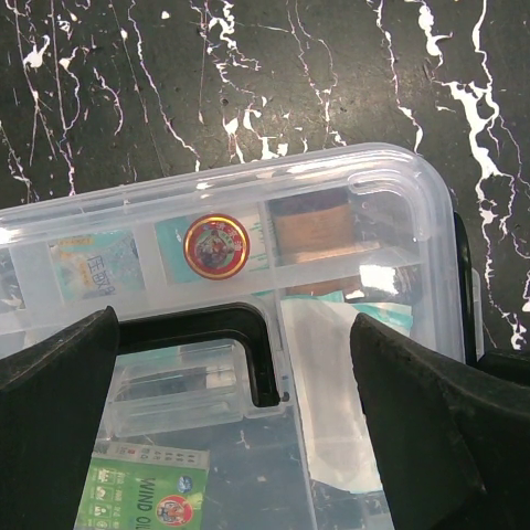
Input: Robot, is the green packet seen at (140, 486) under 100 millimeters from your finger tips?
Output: yes
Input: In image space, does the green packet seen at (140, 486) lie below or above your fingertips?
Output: below
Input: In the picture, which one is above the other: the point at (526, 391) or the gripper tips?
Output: the gripper tips
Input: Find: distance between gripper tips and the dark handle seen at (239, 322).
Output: 3 millimeters
